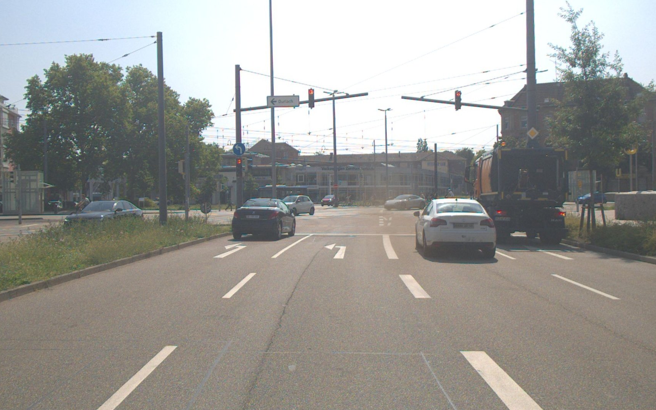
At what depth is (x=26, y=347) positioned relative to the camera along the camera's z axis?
620 centimetres

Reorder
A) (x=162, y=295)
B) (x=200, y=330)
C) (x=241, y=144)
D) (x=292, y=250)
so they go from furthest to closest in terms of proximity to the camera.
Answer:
1. (x=241, y=144)
2. (x=292, y=250)
3. (x=162, y=295)
4. (x=200, y=330)

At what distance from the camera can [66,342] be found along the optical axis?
21.6ft

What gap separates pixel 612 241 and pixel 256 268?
34.9 ft

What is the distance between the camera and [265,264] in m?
13.7

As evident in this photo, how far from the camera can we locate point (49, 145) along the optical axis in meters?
78.1

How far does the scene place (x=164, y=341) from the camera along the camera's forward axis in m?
6.57

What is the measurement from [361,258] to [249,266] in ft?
10.9

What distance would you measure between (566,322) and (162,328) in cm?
489

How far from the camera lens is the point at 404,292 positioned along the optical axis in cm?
1002

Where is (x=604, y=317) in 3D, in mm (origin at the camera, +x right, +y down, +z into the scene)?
(3613, 1397, 8143)

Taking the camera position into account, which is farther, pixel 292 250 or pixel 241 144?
pixel 241 144

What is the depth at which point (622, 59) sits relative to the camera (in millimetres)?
19842

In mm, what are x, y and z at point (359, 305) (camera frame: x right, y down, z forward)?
(449, 1365, 8823)

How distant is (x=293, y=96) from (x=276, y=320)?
21.9 metres

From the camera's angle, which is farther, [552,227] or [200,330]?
[552,227]

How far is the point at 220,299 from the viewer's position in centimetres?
900

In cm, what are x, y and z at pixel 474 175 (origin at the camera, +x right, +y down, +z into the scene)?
(602, -115, 2544)

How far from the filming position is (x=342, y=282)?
10.9 meters

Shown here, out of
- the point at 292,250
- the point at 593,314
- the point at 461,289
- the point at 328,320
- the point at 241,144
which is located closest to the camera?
the point at 328,320

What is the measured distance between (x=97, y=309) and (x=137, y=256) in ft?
19.3

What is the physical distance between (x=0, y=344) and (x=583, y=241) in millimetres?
18012

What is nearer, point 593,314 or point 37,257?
point 593,314
